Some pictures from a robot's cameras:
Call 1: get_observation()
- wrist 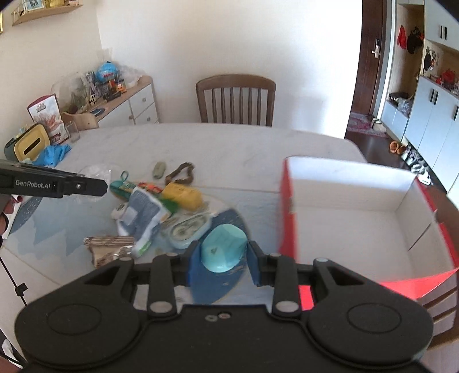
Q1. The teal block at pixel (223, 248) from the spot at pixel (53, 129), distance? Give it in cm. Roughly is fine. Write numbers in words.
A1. Ninety-four centimetres

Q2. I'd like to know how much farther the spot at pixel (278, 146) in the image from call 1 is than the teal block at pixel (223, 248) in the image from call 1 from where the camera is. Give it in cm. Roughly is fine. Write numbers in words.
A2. Forty-three centimetres

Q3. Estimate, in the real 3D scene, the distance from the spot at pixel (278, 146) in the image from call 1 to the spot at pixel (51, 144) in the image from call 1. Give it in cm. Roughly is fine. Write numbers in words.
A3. Ninety centimetres

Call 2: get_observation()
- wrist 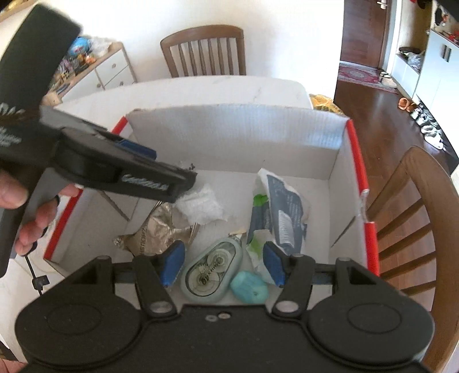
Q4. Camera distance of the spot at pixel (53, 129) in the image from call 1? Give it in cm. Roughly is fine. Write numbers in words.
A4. Sixty-five centimetres

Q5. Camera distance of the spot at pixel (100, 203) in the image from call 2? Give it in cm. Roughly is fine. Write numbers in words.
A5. Twenty-two centimetres

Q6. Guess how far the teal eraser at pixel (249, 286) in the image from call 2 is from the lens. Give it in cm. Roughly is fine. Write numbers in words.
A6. Twenty centimetres

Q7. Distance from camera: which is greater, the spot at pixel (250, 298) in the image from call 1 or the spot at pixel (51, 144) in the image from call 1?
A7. The spot at pixel (51, 144) in the image from call 1

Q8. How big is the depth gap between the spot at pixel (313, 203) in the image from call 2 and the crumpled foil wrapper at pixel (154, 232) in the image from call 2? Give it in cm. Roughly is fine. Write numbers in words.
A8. Four centimetres

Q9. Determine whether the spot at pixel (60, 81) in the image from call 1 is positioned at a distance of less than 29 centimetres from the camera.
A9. Nope

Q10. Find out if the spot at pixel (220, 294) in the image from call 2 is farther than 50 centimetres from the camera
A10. Nope

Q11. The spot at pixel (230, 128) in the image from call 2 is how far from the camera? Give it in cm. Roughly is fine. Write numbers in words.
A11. Twenty-five centimetres

